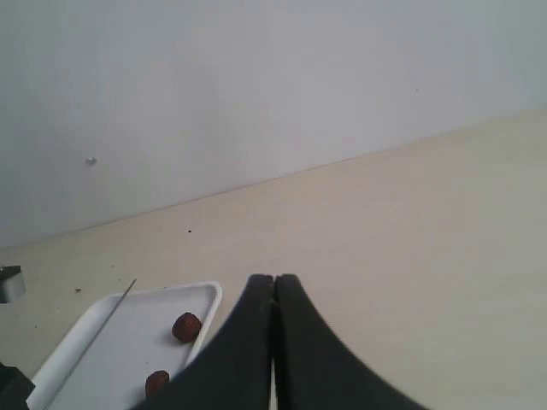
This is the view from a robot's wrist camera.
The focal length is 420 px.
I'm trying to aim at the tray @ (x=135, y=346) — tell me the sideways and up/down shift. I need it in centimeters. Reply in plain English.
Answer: That's 14.0 centimeters left and 23.9 centimeters down.
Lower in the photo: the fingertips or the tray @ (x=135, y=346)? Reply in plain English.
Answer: In the photo, the tray @ (x=135, y=346) appears lower than the fingertips.
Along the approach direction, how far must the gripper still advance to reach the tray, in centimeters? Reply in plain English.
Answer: That'd be 26.1 centimeters.
